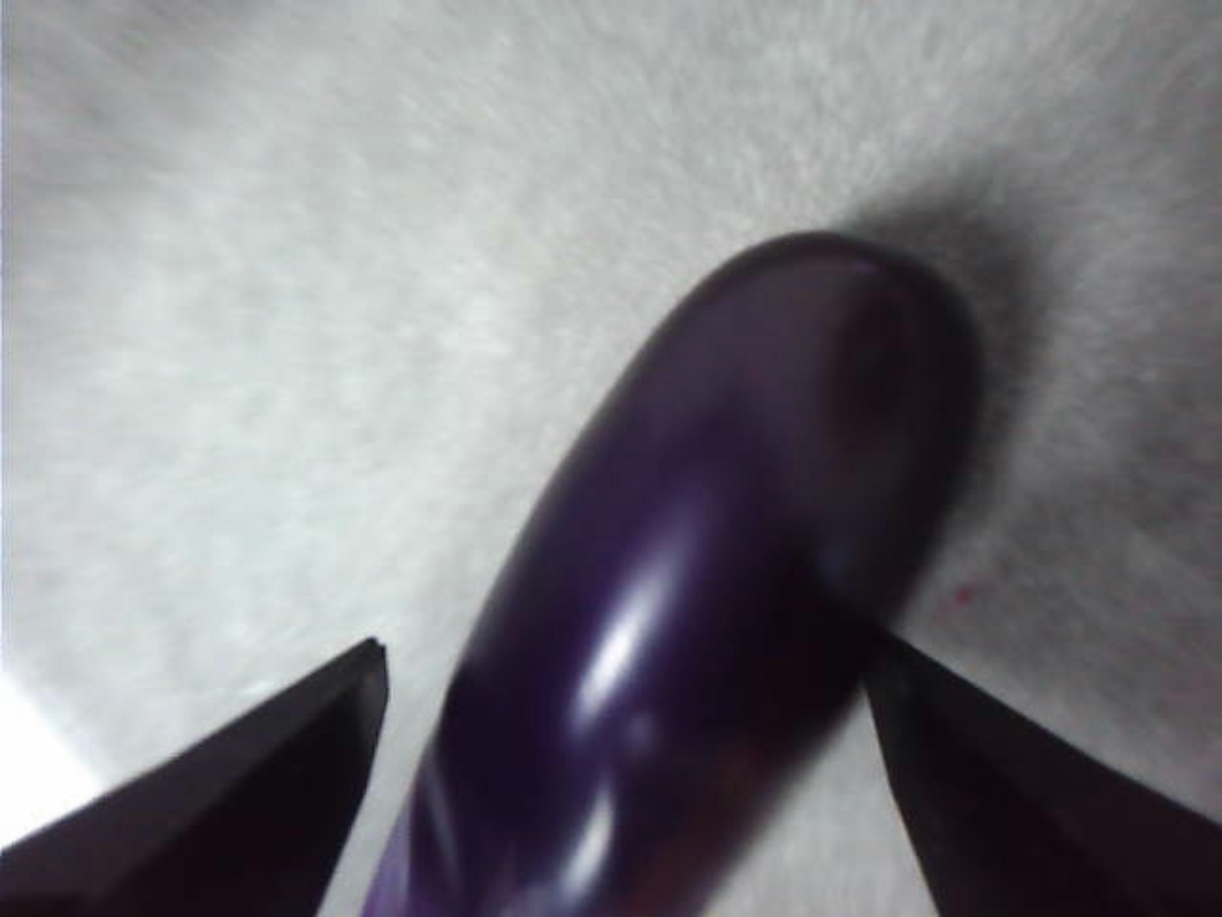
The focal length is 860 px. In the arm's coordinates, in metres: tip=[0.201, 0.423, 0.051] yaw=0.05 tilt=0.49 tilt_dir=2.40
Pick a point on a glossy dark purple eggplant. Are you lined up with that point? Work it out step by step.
Glossy dark purple eggplant: pixel (705, 612)
Going straight down, the gripper lands at: (633, 662)
Error right in the image: about 0.017 m
Error up in the image: about 0.013 m
Image right, in the arm's axes = (cos(yaw), sin(yaw)) = (cos(0.05), sin(0.05)) = (0.999, 0.050)
Image up, in the arm's axes = (-sin(yaw), cos(yaw)) = (-0.050, 0.999)
Move = error right * image right + error up * image up = 0.017 * (0.999, 0.050) + 0.013 * (-0.050, 0.999) = (0.016, 0.014) m
Goal = tip + move = (0.201, 0.423) + (0.016, 0.014) = (0.217, 0.437) m
Distance to move = sqrt(0.016^2 + 0.014^2) = 0.021 m
Lined up (within 0.02 m)? 0.021 >= 0.02, so no
